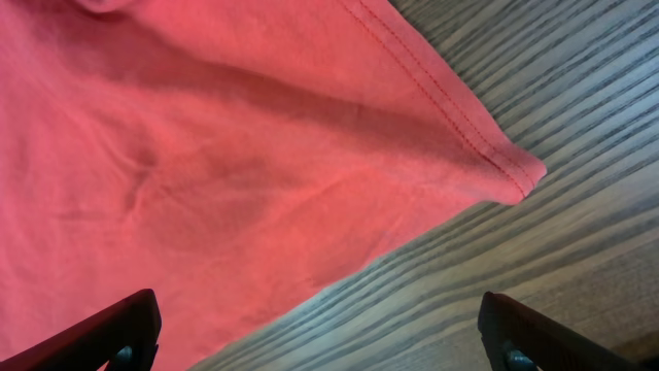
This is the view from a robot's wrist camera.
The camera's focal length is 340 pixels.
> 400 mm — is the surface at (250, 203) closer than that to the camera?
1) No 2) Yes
2)
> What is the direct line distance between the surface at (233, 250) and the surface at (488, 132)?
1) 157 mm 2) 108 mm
1)
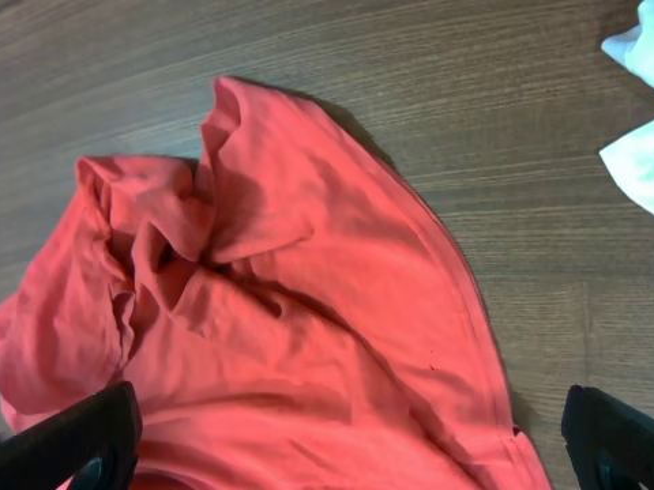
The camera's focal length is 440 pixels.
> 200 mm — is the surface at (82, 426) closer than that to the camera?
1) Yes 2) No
1)
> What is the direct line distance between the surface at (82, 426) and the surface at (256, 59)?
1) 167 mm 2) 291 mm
2)
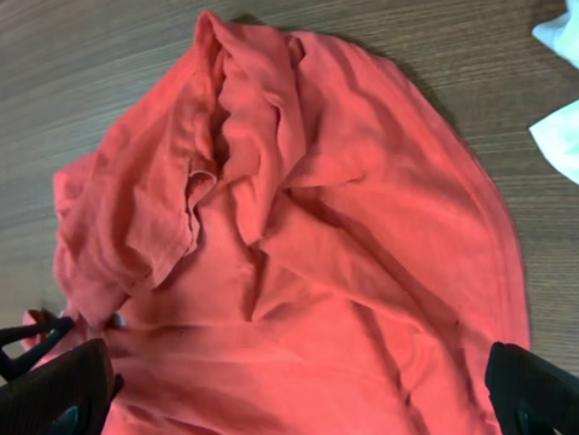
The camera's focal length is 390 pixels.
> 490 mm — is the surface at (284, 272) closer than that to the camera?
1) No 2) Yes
2)
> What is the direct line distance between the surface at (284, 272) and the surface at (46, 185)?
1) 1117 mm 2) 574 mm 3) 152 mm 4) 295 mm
4)
